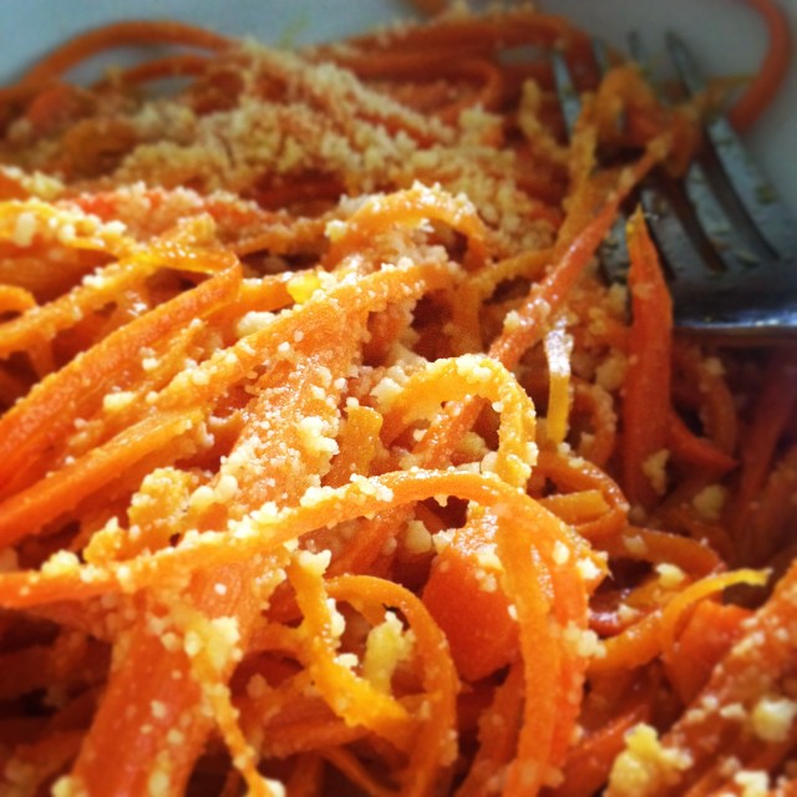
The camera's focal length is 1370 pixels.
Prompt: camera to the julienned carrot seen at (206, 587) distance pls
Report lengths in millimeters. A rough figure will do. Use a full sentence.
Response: The depth at the julienned carrot seen at (206, 587) is 164 millimeters.

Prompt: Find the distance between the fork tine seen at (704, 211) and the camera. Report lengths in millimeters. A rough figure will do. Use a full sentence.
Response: The z-distance from the camera to the fork tine seen at (704, 211) is 231 millimeters.

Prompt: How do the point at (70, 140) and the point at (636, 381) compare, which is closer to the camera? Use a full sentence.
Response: Between the point at (70, 140) and the point at (636, 381), the lens is nearest to the point at (636, 381).

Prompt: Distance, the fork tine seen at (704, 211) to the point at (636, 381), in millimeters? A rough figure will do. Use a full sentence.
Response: From the fork tine seen at (704, 211) to the point at (636, 381) it is 39 millimeters.

